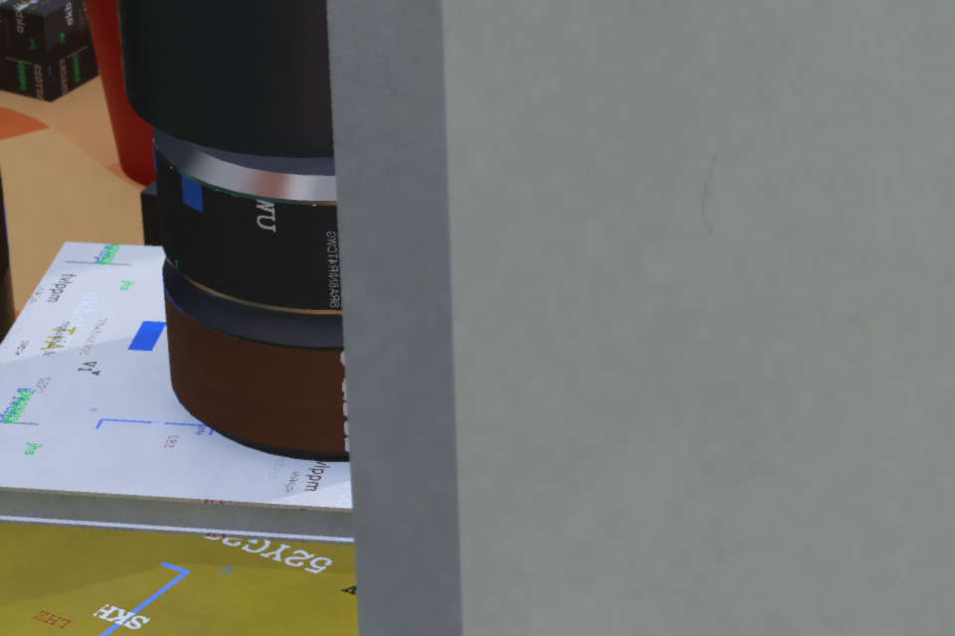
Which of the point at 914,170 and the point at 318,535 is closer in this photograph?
the point at 914,170

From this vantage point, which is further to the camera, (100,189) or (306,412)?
(100,189)

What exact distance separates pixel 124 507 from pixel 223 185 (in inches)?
3.01

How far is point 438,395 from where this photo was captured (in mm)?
346

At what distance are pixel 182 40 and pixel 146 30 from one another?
12mm

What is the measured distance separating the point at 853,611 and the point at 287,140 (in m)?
0.308

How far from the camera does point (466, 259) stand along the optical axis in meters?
0.337

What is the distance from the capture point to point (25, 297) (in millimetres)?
889

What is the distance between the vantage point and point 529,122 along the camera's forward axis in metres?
0.336

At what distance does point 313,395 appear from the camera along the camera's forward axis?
27.56 inches

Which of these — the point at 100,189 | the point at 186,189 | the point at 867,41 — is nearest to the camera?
the point at 867,41

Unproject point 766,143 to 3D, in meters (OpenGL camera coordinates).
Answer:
(0.033, 0.020, -0.361)

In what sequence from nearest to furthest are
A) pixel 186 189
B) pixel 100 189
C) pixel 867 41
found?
pixel 867 41, pixel 186 189, pixel 100 189

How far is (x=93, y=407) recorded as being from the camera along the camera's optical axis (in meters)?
0.737

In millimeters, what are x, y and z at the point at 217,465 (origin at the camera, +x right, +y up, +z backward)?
(-58, -33, -712)

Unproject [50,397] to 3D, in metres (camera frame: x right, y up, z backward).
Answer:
(-0.099, -0.018, -0.742)

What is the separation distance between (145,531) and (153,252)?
122 mm

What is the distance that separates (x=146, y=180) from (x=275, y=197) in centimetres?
27.7

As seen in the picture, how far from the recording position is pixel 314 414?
0.702 m

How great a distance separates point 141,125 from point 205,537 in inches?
10.27

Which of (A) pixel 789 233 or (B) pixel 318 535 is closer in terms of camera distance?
(A) pixel 789 233

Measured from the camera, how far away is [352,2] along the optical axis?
33.5 centimetres

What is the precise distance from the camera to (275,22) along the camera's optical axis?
67.4 centimetres
